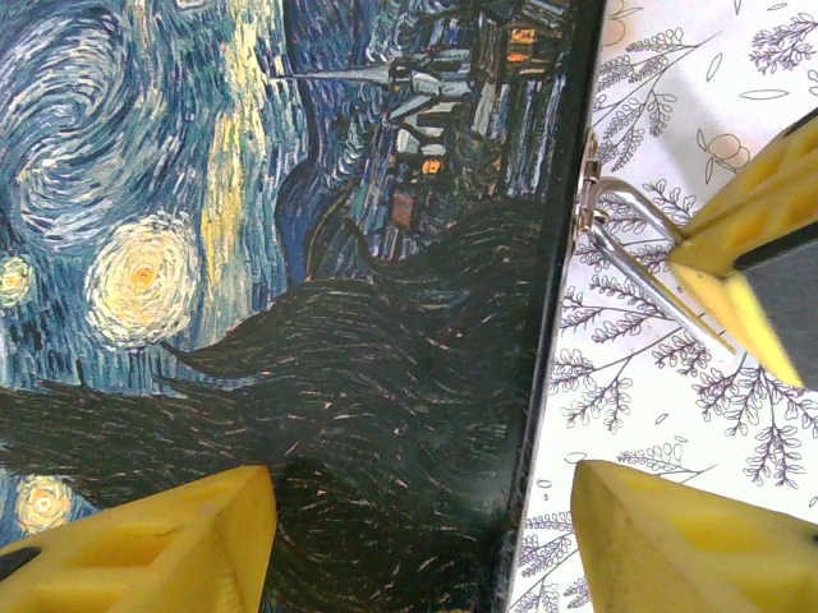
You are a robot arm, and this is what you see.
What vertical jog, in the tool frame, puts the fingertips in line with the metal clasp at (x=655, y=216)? Up: 27 millimetres.
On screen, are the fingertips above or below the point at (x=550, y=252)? Below.
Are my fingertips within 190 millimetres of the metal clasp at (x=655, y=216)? Yes.
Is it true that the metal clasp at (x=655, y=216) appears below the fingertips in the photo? No.
